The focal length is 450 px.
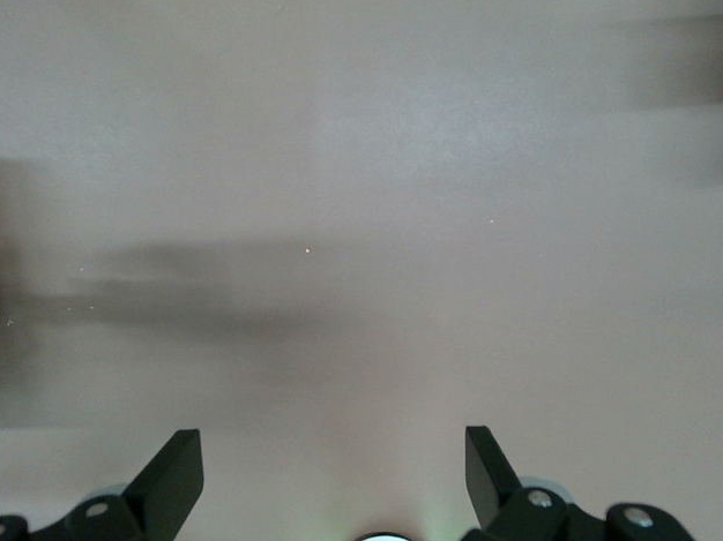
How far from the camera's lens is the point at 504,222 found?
0.583 metres

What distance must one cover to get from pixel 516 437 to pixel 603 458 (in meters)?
0.135

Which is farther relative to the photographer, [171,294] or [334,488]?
[334,488]

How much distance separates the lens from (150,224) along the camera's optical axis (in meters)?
0.597

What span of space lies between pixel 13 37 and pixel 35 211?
213mm

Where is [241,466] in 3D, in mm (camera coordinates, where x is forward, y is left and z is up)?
(672, 181, -297)

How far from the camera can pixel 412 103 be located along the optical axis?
555 millimetres

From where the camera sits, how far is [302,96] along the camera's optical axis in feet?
1.827

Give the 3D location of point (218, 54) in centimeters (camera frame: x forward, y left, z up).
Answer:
(54.9, 17.5, 26.6)

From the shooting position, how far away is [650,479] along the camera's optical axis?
65.8 centimetres

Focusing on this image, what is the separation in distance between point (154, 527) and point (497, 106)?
55.9 centimetres

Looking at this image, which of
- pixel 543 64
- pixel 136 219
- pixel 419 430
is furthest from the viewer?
pixel 419 430

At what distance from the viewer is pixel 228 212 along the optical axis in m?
0.591

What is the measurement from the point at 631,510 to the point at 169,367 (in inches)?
25.36

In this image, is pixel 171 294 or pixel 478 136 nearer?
pixel 478 136

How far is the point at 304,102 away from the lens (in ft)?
1.832

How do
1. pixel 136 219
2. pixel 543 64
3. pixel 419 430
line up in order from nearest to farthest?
pixel 543 64
pixel 136 219
pixel 419 430

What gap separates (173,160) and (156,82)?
97mm

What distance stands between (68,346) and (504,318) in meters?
0.618

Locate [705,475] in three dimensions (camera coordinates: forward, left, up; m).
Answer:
(0.654, -0.511, -0.306)

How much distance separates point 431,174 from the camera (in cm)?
57.3

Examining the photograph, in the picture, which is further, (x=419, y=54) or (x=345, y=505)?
(x=345, y=505)

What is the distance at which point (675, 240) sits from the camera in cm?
58.2
